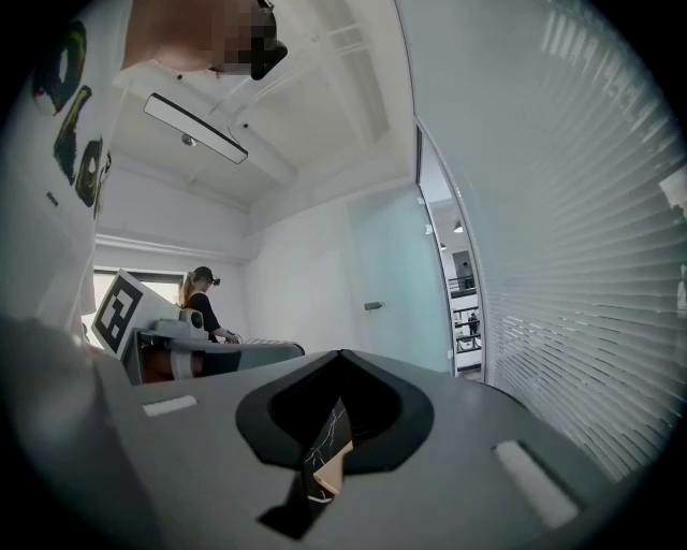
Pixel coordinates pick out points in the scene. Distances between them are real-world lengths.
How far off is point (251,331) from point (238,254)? About 135 cm
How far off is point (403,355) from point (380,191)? About 199 cm
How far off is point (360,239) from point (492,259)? About 150 cm
